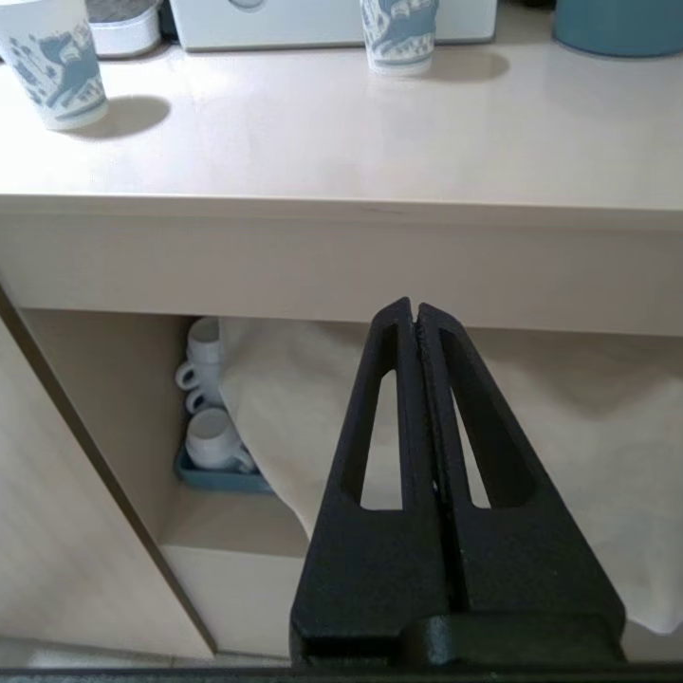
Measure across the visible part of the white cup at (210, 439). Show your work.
True size: about 7.9 cm
Edge pixels: (197, 414), (227, 470)
Apparent size = sqrt((227 - 197)^2 + (470 - 414)^2) = 64 px
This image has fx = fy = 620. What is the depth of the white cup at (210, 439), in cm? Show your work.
Distance = focal length * true size / apparent size = 620 * 7.9 / 64 = 76.5 cm
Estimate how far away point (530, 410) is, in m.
0.64
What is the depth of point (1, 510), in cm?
70.1
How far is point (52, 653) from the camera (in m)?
1.05
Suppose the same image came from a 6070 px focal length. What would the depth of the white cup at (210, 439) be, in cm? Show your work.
Distance = focal length * true size / apparent size = 6070 * 7.9 / 64 = 749.3 cm
